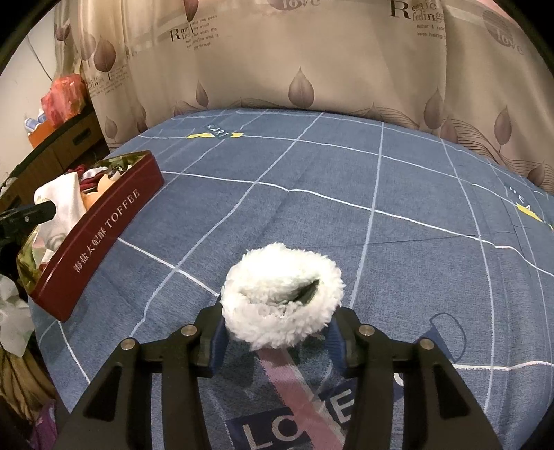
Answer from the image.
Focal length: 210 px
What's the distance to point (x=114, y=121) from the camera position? 519 mm.
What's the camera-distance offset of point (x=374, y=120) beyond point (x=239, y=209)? 146 mm.
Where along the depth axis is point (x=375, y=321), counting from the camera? 115 mm.
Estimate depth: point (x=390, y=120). 332 mm.
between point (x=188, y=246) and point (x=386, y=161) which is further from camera Point (x=386, y=161).
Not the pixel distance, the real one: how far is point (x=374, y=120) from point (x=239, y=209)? 337 mm.
